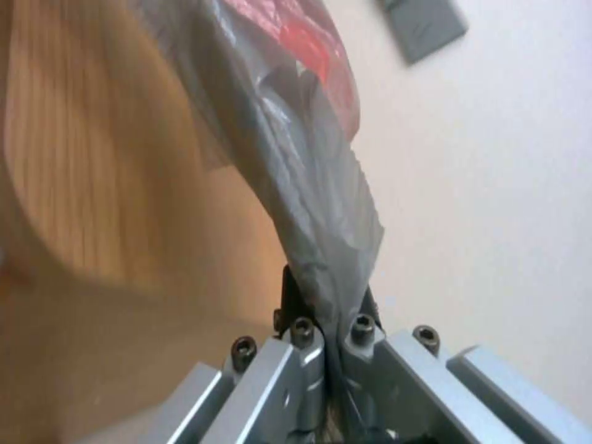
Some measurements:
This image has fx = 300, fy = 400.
Prompt: Determine whether the surface at x=563, y=361 is located at a distance greater than 17 inches from the camera.
1. No 2. Yes
Response: 1

Prompt: Determine whether the surface at x=466, y=115 is located at a distance greater than 12 inches from the camera.
1. No 2. Yes
Response: 2

Prompt: Determine whether the surface at x=354, y=270 is located at a distance greater than 1.8 inches from the camera.
1. Yes 2. No
Response: 1

Prompt: Determine whether the surface at x=409, y=106 is located at a distance greater than 40 inches from the camera.
1. Yes 2. No
Response: 2

Prompt: Determine whether the surface at x=407, y=176 is located at a distance greater than 10 inches from the camera.
1. No 2. Yes
Response: 2

Prompt: Determine whether the surface at x=578, y=408 is located at a distance greater than 6 inches from the camera.
1. No 2. Yes
Response: 2

Prompt: Depth reading at the surface at x=446, y=189?
1. 28 inches 2. 15 inches 3. 52 inches
Response: 2

Prompt: What's the length of the vector from the surface at x=407, y=176 to the surface at x=409, y=106?
1. 3 inches 2. 2 inches
Response: 1

